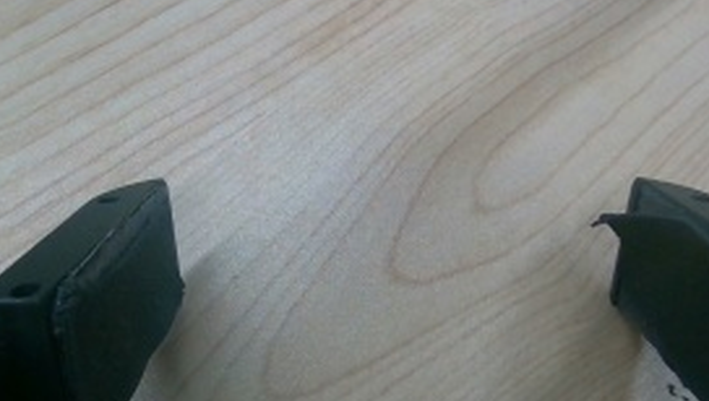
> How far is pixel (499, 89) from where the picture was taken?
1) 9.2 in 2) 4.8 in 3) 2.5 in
2
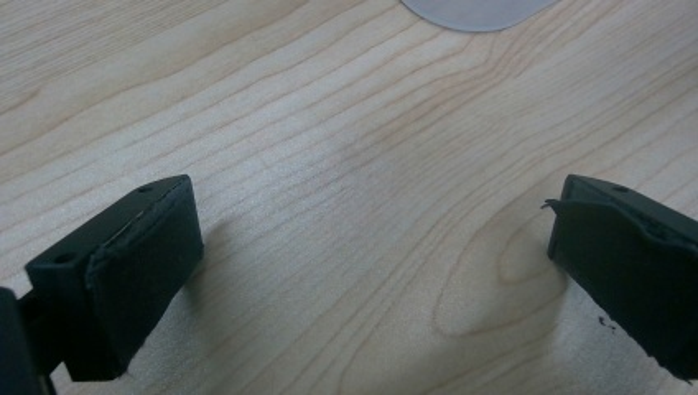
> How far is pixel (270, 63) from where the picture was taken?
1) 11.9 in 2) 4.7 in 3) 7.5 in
2
